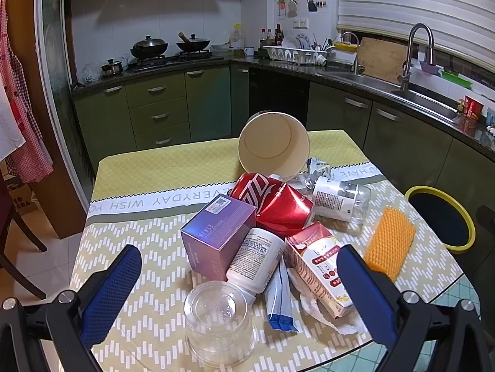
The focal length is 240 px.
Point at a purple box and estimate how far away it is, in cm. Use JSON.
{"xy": [213, 236], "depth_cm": 24.0}
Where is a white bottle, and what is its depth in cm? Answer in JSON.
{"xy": [256, 260], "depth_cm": 24.9}
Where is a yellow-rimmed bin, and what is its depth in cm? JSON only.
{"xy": [439, 205], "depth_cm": 46.5}
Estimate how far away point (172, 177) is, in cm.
46.7
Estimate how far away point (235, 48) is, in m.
2.238
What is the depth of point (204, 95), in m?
1.830
